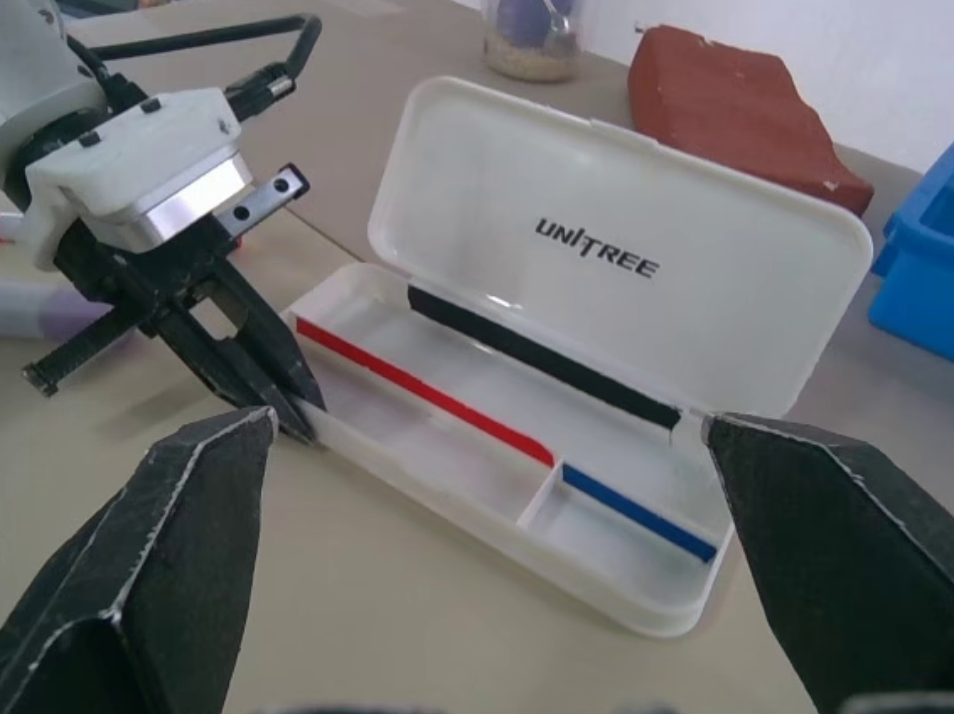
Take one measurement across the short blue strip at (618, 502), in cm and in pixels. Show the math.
Real size ≈ 5.9 cm
Opposite edges: (564, 471), (713, 556)
Size in the image = √((713 - 564)² + (556 - 471)²) = 172 px
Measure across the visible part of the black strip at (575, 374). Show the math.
Real size ≈ 13.1 cm
Opposite edges: (408, 296), (676, 422)
Size in the image = √((676 - 408)² + (422 - 296)²) = 296 px
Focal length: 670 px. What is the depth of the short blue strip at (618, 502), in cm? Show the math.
Depth = focal length × real size / size in the image = 670 × 5.9 / 172 = 23.0 cm
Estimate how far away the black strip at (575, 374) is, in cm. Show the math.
Depth = focal length × real size / size in the image = 670 × 13.1 / 296 = 29.7 cm
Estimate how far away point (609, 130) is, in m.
0.26
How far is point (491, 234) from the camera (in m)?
0.29
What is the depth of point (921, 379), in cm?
33.1
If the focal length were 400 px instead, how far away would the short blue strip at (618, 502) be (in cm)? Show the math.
Depth = focal length × real size / size in the image = 400 × 5.9 / 172 = 13.7 cm
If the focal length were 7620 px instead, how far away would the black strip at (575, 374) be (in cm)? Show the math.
Depth = focal length × real size / size in the image = 7620 × 13.1 / 296 = 337.2 cm
